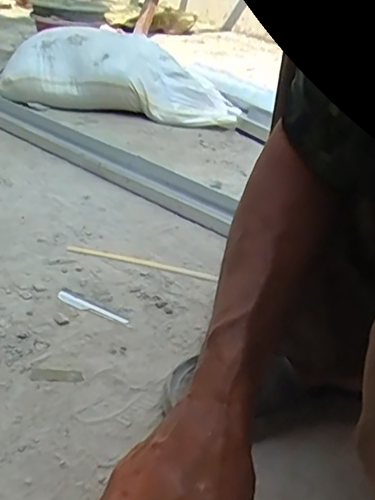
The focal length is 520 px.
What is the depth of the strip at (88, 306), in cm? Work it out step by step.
Edges: (59, 292), (128, 324)
Actual size ≈ 10.2 cm
Size in pixels = √((128 - 59)² + (324 - 292)²) = 76 px
Depth = focal length × actual size / size in pixels = 520 × 10.2 / 76 = 69.8 cm
